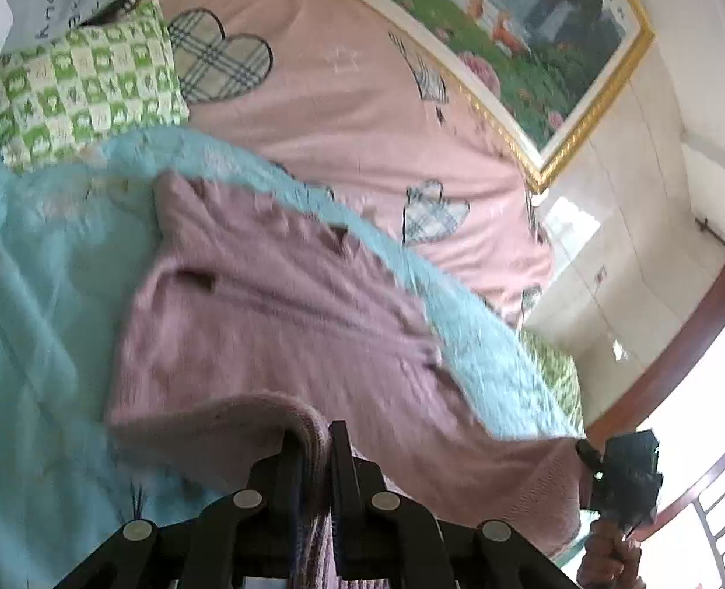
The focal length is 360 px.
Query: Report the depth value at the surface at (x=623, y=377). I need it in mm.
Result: Approx. 1956 mm.
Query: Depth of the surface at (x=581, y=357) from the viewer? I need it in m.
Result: Approx. 2.204 m.
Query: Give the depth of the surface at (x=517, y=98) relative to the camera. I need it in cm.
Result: Approx. 99.9 cm.
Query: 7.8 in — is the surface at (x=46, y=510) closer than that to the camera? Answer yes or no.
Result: Yes.
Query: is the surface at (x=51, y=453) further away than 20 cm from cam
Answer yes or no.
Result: No.
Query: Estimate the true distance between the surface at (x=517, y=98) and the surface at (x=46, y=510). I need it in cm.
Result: Approx. 137.0 cm.
